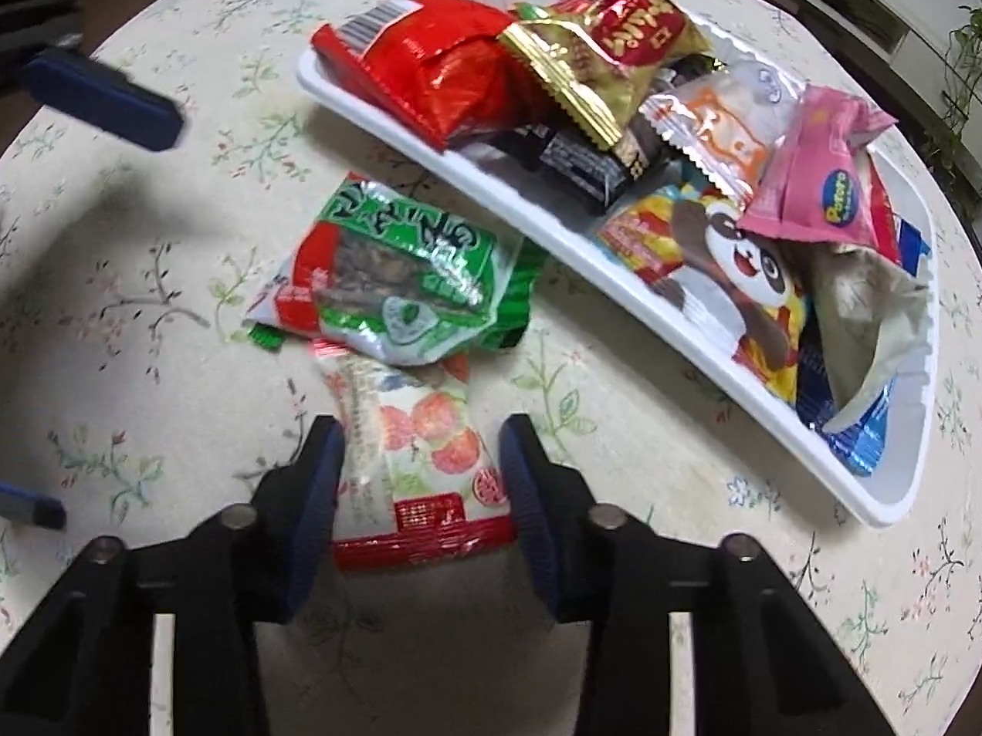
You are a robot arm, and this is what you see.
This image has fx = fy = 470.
Question: Taking the top-left corner as the origin, which would have the maximum y pixel coordinate, the strawberry packet at (421, 494) or the green packet at (395, 278)?
Answer: the strawberry packet

Question: Drawing a vertical line through the long pink pack at (820, 190), how many of the green packet at (395, 278) and the long pink pack at (820, 190) lie strictly to its right in the picture: none or one?
Answer: none

Question: Would moving the long pink pack at (820, 190) rightward in the camera view bring it horizontally closer to the strawberry packet at (421, 494)?
Answer: no

